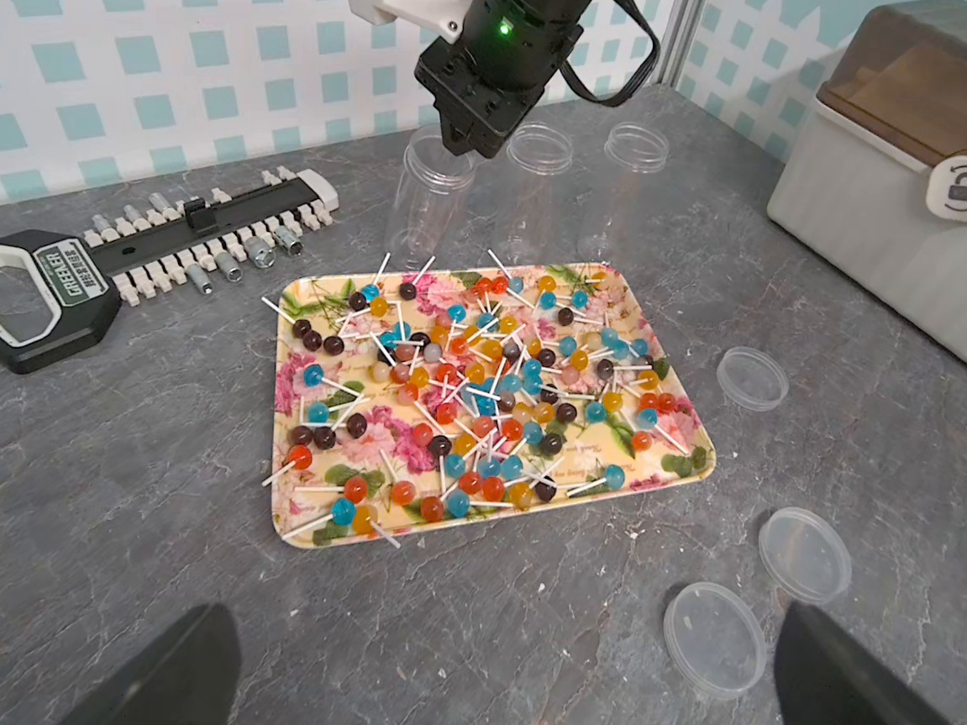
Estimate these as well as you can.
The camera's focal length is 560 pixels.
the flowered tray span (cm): 30
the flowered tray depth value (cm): 41
